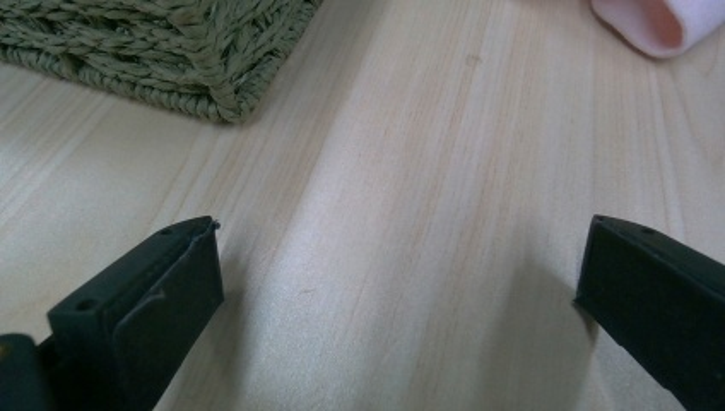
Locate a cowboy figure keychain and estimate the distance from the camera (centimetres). Not visible
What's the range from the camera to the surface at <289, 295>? 9.7 centimetres
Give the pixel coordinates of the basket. <195, 59>
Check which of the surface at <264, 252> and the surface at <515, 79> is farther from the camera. The surface at <515, 79>
